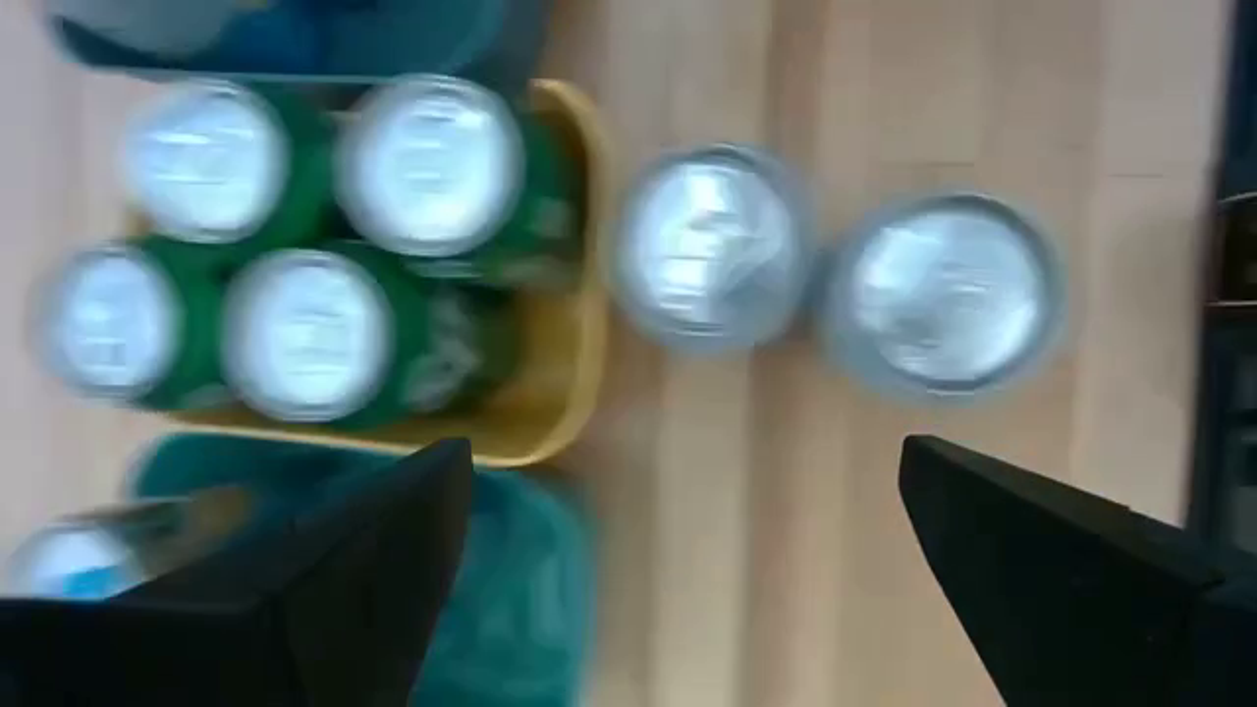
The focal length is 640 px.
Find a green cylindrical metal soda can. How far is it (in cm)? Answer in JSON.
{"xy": [228, 144], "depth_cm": 21.0}
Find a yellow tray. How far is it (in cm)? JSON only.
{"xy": [525, 425], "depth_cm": 28.9}
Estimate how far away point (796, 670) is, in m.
0.31
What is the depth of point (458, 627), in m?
0.33
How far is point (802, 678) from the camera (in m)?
0.31
